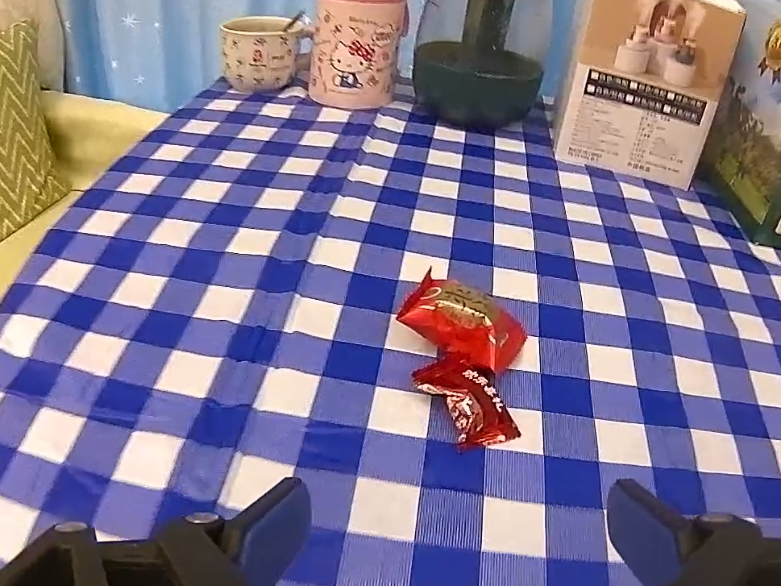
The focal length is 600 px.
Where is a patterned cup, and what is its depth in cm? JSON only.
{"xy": [259, 55], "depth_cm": 51.0}
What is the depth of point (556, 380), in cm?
31.7
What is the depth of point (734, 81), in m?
0.492
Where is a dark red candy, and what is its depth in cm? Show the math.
Pixel: (483, 422)
Edges: (450, 415), (493, 386)
Apparent size = √((493 - 450)² + (415 - 386)²) = 52 px
Physical size ≈ 2.5 cm
Distance = focal length × physical size / apparent size = 600 × 2.5 / 52 = 28.8 cm
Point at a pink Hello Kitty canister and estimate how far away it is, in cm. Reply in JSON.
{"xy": [362, 11], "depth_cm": 48.2}
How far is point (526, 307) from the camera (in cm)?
35.4
